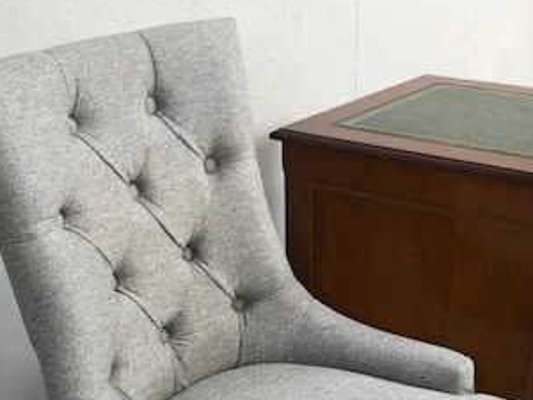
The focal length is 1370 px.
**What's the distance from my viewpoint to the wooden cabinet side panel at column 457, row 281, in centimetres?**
205.8

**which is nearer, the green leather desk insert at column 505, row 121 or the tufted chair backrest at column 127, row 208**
tufted chair backrest

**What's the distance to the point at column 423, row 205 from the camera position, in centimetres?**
204.5

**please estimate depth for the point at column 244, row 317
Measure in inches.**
78.3

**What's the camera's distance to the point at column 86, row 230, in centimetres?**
171.6

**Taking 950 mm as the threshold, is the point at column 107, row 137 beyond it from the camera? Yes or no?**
yes

